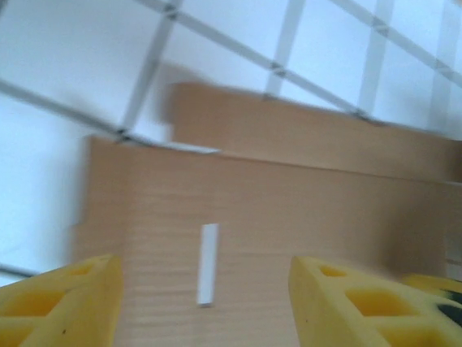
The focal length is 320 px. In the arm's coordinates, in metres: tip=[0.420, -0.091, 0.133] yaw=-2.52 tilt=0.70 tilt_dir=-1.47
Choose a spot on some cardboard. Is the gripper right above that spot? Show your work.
Cardboard: at (291, 201)
Going straight down, the gripper lands at: (128, 230)
Offset right in the image ≈ 0.130 m
Offset up in the image ≈ 0.019 m
Image right, in the arm's axes = (cos(yaw), sin(yaw)) = (cos(-2.52), sin(-2.52)) = (-0.813, -0.582)
Image up, in the arm's axes = (-sin(yaw), cos(yaw)) = (0.582, -0.813)
Move = offset right × image right + offset up × image up = 0.130 × (-0.813, -0.582) + 0.019 × (0.582, -0.813) = (-0.095, -0.091) m
Goal = tip + move = (0.420, -0.091) + (-0.095, -0.091) = (0.325, -0.182) m
Distance to move = √((-0.095)² + (-0.091)²) = 0.132 m
Lined up (within 0.02 m)? 0.132 ≥ 0.02, so no
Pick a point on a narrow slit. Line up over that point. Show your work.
Narrow slit: at (207, 264)
Going straight down, the gripper lands at: (128, 230)
Offset right in the image ≈ 0.057 m
Offset up in the image ≈ -0.026 m
Image right, in the arm's axes = (cos(yaw), sin(yaw)) = (cos(-2.52), sin(-2.52)) = (-0.813, -0.582)
Image up, in the arm's axes = (-sin(yaw), cos(yaw)) = (0.582, -0.813)
Move = offset right × image right + offset up × image up = 0.057 × (-0.813, -0.582) + (-0.026) × (0.582, -0.813) = (-0.061, -0.012) m
Goal = tip + move = (0.420, -0.091) + (-0.061, -0.012) = (0.359, -0.103) m
Distance to move = √((-0.061)² + (-0.012)²) = 0.062 m
Lined up before the move (within 0.02 m)? 0.062 ≥ 0.02, so no
